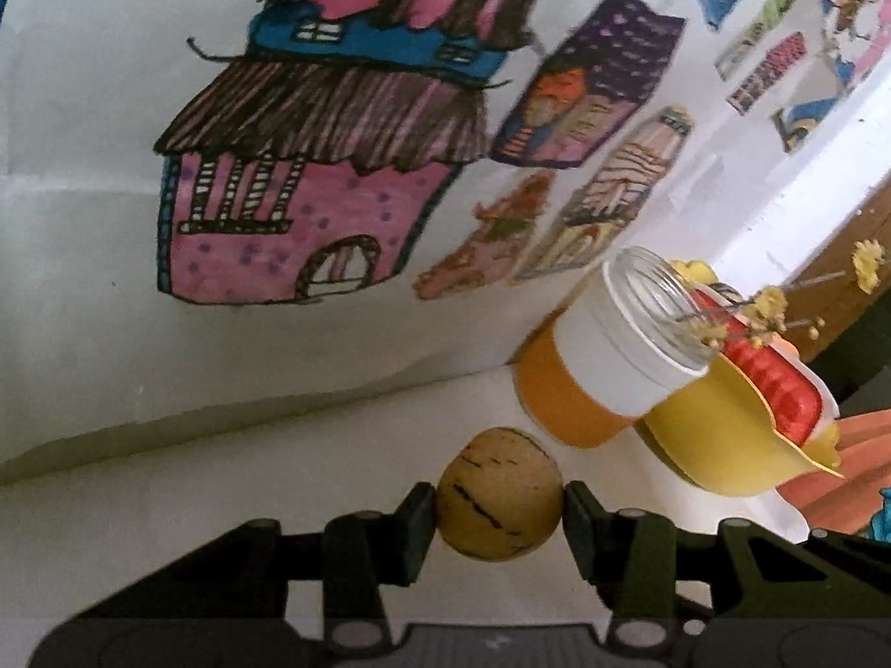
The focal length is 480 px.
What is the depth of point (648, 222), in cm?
25.9
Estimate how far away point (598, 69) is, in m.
0.112
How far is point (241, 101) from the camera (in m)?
0.074
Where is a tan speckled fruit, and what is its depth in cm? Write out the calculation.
Position in the image: (499, 494)
Endpoints: (451, 548), (546, 452)
Span in pixels = sqrt((546 - 451)**2 + (548 - 452)**2) = 135 px
Physical span ~ 4.4 cm
Distance = focal length * physical span / span in pixels = 480 * 4.4 / 135 = 15.6 cm
